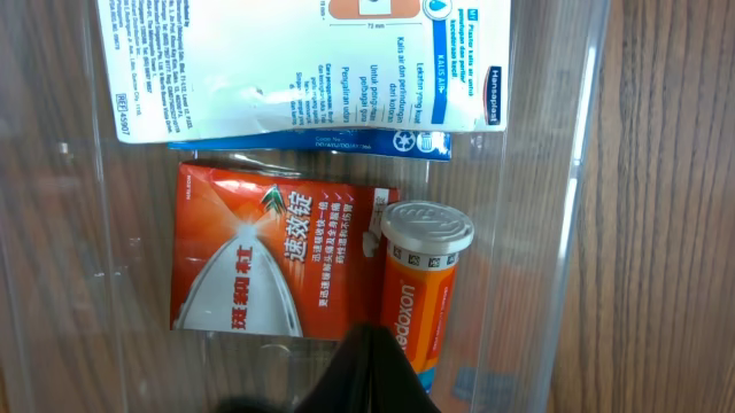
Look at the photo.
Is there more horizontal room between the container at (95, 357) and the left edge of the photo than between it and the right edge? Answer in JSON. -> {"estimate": "no"}
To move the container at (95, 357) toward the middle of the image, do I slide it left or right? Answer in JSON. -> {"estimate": "right"}
